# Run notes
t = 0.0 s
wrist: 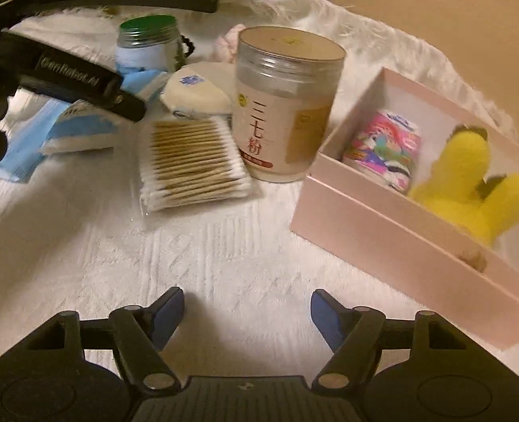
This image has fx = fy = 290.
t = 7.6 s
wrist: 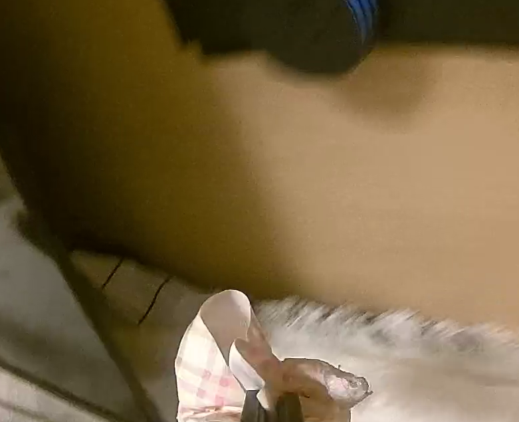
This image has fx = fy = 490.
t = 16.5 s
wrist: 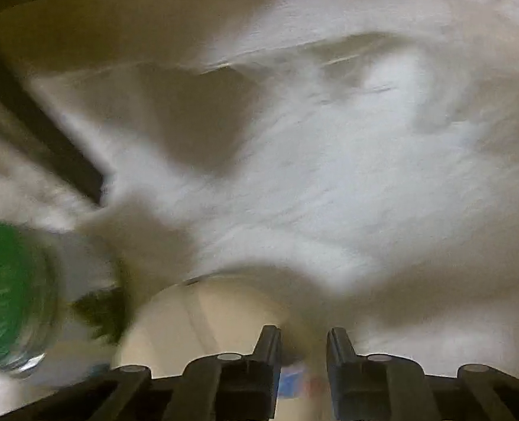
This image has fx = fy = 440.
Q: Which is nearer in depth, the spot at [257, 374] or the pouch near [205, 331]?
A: the spot at [257, 374]
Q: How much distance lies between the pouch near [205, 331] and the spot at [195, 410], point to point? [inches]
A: 2.8 inches
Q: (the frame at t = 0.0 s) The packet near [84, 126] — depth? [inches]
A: 7.9 inches
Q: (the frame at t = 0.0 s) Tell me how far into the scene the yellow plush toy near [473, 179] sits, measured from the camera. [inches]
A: 5.9 inches
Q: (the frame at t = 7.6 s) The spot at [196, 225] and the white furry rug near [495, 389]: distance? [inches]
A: 10.6 inches
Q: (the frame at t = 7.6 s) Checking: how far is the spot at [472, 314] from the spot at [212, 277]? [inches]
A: 9.0 inches
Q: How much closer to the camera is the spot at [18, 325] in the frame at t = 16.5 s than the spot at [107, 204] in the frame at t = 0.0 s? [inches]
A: 1.7 inches
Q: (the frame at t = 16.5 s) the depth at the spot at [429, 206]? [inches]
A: 5.6 inches
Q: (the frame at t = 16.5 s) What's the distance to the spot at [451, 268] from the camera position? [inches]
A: 5.9 inches
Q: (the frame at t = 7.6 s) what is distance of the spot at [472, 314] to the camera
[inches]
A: 13.3 inches
